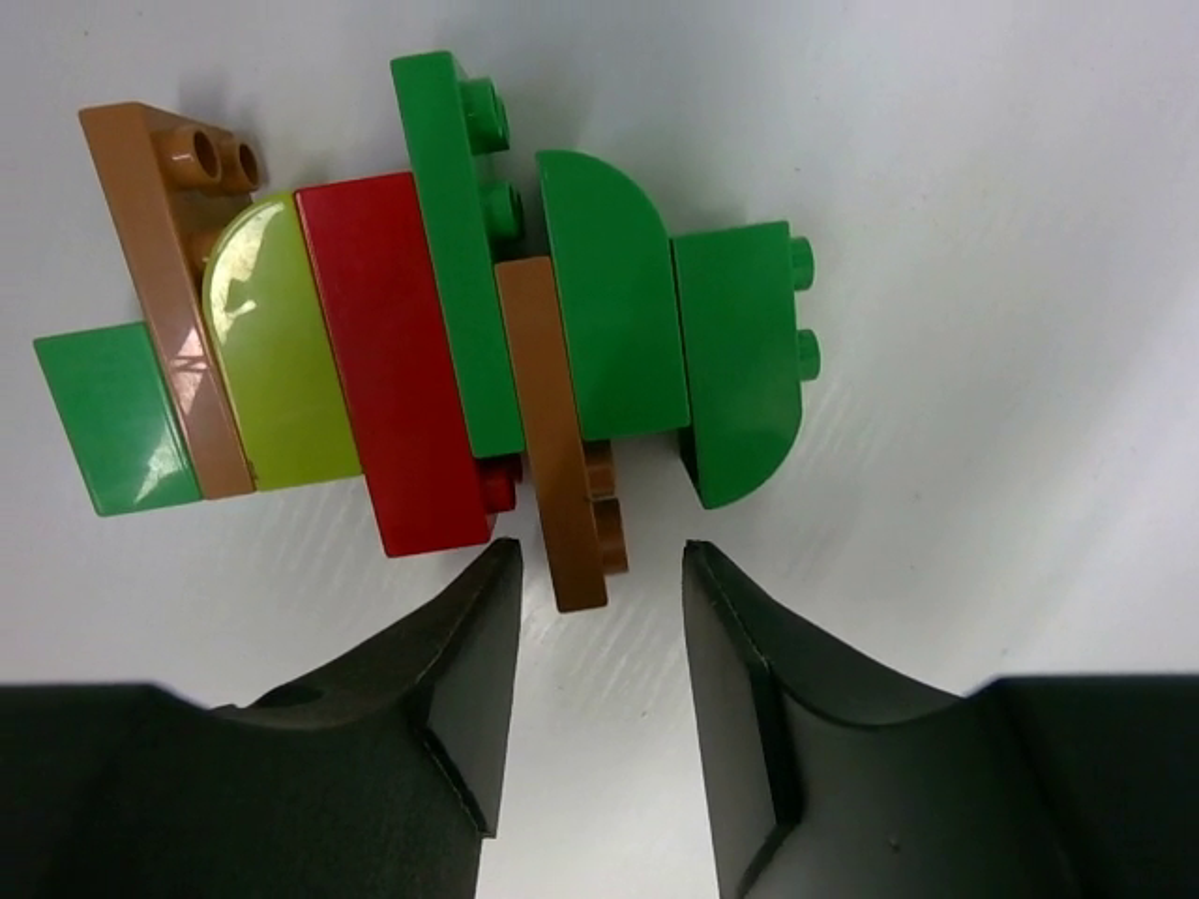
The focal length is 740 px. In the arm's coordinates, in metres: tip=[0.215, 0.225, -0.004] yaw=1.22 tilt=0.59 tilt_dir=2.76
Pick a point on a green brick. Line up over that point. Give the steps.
Green brick: at (102, 373)
Going straight down, the gripper lands at: (599, 565)
Offset right in the picture ≈ -0.082 m
Offset up in the picture ≈ 0.043 m
Picture right, in the arm's axes = (cos(yaw), sin(yaw)) = (cos(1.22), sin(1.22)) = (0.344, 0.939)
Picture up, in the arm's axes = (-sin(yaw), cos(yaw)) = (-0.939, 0.344)
Move = offset right * picture right + offset up * picture up = -0.082 * (0.344, 0.939) + 0.043 * (-0.939, 0.344) = (-0.069, -0.062) m
Goal = tip + move = (0.215, 0.225) + (-0.069, -0.062) = (0.146, 0.163) m
Distance to move = sqrt((-0.069)^2 + (-0.062)^2) = 0.093 m
Lined up before moving (within 0.02 m)? 0.093 >= 0.02, so no
